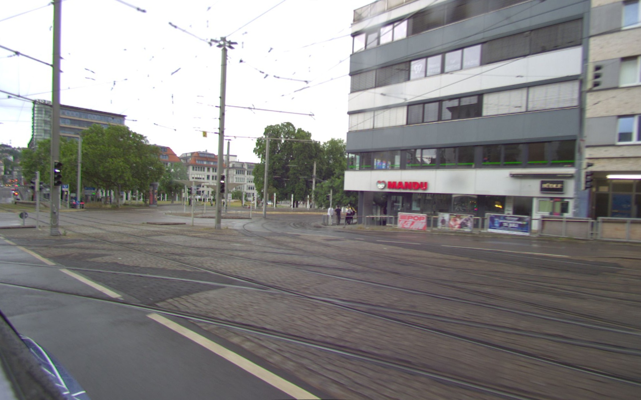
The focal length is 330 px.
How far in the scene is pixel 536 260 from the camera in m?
8.35

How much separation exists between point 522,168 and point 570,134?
272 centimetres

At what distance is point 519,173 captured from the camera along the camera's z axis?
18764mm

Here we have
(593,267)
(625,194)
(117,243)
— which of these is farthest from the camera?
(625,194)

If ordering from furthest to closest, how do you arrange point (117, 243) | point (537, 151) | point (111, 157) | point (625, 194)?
point (111, 157), point (537, 151), point (625, 194), point (117, 243)

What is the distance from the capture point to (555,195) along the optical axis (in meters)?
17.8

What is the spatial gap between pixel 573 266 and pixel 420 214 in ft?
40.2

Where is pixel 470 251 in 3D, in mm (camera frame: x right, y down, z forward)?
(4725, 1558, 10124)

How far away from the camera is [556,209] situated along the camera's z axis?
18.0m

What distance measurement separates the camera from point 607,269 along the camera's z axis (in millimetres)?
7142

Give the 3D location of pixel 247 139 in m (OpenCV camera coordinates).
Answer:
(-4.31, -3.64, 21.04)

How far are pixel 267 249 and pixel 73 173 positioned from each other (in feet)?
194

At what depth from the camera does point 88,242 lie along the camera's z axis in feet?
40.2

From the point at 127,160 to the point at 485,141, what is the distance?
58.6 m

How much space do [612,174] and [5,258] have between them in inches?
1097

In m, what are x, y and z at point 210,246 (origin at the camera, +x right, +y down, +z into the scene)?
(-3.56, 1.57, 11.25)

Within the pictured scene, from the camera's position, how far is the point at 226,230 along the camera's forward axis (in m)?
19.5

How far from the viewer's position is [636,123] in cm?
1578

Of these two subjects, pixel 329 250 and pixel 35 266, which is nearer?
pixel 35 266

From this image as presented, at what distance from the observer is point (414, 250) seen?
33.4ft

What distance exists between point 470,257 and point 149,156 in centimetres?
6966

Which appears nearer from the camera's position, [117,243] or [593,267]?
[593,267]

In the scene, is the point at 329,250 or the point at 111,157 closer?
the point at 329,250
